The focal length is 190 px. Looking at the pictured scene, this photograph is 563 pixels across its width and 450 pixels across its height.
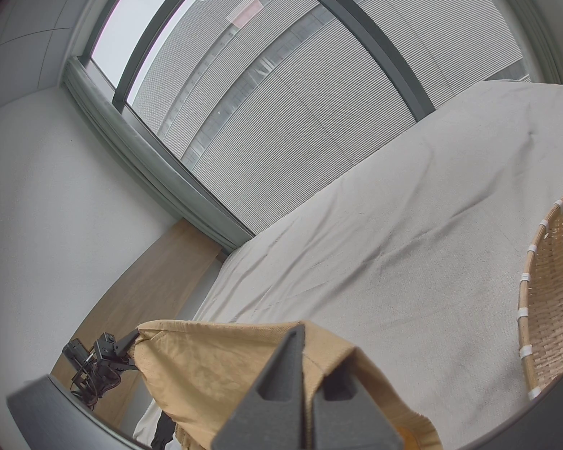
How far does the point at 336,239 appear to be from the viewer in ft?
1.676

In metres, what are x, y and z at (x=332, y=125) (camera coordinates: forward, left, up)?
(0.969, -0.282, 0.574)

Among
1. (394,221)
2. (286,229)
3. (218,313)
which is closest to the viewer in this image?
(394,221)

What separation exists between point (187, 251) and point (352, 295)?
1.234 meters

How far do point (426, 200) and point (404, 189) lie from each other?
0.097m

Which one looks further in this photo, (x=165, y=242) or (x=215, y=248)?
(x=215, y=248)

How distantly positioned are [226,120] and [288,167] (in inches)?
20.14

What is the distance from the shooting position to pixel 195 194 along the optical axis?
1252mm

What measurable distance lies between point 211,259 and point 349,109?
134.2 centimetres

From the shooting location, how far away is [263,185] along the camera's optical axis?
1.259 m

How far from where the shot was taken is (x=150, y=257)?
1059mm

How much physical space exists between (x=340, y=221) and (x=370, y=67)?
2.953 feet

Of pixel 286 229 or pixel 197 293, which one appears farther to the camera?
pixel 197 293

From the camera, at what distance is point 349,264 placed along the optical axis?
0.392 metres

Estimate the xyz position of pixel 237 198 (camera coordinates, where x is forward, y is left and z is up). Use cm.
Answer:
(135.7, 32.4, 19.3)

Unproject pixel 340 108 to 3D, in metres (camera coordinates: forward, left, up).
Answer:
(0.912, -0.314, 0.654)

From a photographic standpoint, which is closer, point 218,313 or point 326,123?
point 218,313

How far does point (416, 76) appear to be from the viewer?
60.5 centimetres

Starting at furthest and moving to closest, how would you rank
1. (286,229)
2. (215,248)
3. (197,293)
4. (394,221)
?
(215,248) → (197,293) → (286,229) → (394,221)

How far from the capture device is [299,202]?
1.241m

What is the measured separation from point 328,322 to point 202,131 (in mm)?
1352

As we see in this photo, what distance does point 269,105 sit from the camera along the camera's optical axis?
100.1 centimetres

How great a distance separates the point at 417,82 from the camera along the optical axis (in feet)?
2.027
